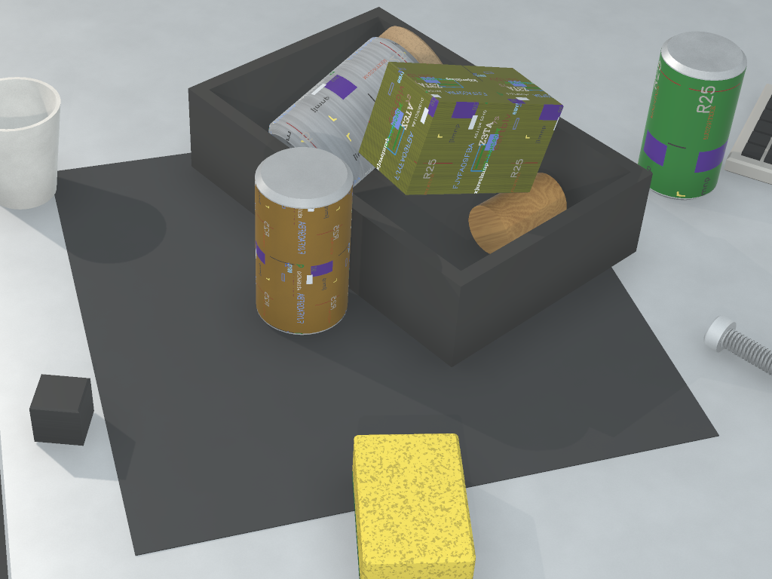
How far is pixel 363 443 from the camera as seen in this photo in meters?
0.907

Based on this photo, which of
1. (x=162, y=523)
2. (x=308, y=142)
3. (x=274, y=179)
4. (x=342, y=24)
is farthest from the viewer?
(x=342, y=24)

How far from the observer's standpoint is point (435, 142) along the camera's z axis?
3.320 feet

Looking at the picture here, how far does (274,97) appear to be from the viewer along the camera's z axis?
118.3 cm

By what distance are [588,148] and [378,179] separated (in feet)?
0.575

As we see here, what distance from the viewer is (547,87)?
1291mm

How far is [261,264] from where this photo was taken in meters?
1.004

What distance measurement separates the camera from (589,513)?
0.924 meters

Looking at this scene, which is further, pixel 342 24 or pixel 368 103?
pixel 342 24

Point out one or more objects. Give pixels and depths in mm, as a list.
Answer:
- box [458,129]: 1018 mm
- can [302,240]: 970 mm

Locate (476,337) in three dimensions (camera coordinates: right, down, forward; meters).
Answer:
(0.064, 0.033, 1.019)

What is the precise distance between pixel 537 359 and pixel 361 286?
13.9 centimetres

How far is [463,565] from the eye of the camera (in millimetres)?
846

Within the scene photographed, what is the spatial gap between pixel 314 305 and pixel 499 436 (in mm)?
158

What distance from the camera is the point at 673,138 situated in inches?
44.77

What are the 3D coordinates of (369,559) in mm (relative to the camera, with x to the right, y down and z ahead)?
(-10, 156, 840)

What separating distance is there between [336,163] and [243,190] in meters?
0.165

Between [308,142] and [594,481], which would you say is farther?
[308,142]
